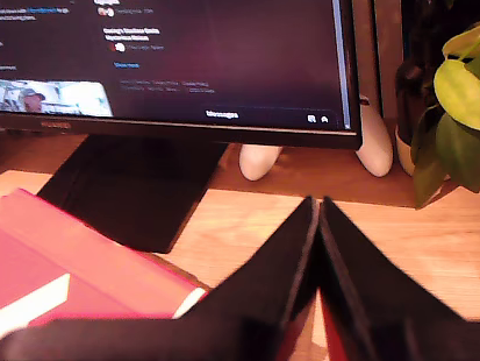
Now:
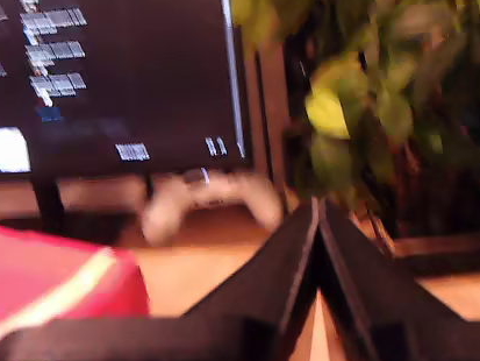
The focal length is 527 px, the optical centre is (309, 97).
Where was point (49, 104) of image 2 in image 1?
[120, 48]
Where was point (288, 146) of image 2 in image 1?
[404, 91]
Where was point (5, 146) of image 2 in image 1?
[80, 88]
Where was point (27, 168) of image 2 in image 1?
[109, 113]
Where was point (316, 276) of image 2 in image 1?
on the gripper
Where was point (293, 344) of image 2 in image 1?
on the gripper
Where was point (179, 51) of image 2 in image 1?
out of view
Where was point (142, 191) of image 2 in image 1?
hidden
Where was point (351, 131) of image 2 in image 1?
out of view
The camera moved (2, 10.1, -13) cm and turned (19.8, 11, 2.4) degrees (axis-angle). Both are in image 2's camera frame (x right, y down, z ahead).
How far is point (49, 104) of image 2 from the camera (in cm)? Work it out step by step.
Same point in image 1: (120, 48)
Lens distortion: small
With the camera's turn undone = (120, 48) rotated by (-19.8, -11, -2.4) degrees = (-12, 250)
Parallax in y = 250 − 104 = 146 px
Pixels from centre = 250 − 97 = 153 px
Depth = (focal length × move down − pixels from centre × move ahead) ÷ parallax = (527 × 10.1 − 153 × (-13)) ÷ 146 = (5322.7 − (-1989)) ÷ 146 = 7311.7 ÷ 146 = 50.1 cm
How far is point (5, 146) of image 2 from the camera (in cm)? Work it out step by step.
Same point in image 1: (80, 88)
Lens distortion: small
With the camera's turn undone = (80, 88) rotated by (-19.8, -11, -2.4) degrees = (-70, 302)
Parallax in y = 302 − 146 = 156 px
Pixels from centre = 302 − 97 = 205 px
Depth = (focal length × move down − pixels from centre × move ahead) ÷ parallax = (527 × 10.1 − 205 × (-13)) ÷ 156 = (5322.7 − (-2665)) ÷ 156 = 7987.7 ÷ 156 = 51.2 cm
